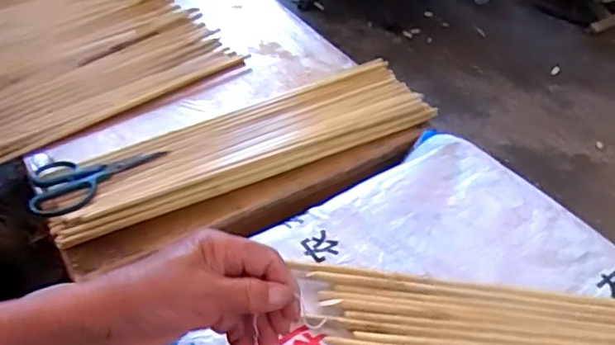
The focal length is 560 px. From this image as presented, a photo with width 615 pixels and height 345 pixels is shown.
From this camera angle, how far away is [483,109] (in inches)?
47.09

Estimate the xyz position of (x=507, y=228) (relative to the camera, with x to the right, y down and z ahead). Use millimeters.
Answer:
(224, 62, 630)

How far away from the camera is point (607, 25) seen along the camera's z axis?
1402 mm

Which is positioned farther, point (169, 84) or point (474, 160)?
point (169, 84)

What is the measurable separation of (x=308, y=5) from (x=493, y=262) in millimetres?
1067

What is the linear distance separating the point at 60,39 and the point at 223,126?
39.4 centimetres

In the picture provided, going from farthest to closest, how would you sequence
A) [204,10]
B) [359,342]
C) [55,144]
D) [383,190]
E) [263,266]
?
[204,10], [55,144], [383,190], [359,342], [263,266]

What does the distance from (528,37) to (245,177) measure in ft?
3.147

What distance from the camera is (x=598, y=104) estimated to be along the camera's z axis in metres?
1.223

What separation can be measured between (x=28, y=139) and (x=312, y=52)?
46.8 cm

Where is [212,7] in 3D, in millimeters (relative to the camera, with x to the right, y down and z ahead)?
(-177, -308, 1051)

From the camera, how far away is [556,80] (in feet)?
4.238

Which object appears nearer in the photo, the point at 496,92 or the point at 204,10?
the point at 204,10

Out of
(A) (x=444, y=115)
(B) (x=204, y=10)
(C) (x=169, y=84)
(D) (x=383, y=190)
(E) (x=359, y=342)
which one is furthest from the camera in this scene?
(A) (x=444, y=115)

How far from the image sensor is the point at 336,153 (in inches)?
30.96

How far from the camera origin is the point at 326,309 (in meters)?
0.549

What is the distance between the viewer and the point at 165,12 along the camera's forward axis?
39.93 inches

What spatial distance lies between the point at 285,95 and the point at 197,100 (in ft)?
0.458

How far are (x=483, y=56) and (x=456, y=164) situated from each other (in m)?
0.732

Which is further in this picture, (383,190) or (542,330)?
(383,190)

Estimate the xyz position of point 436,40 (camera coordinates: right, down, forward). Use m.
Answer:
(0.316, -0.324, 1.381)

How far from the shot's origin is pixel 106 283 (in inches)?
12.68

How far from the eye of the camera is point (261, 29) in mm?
1024
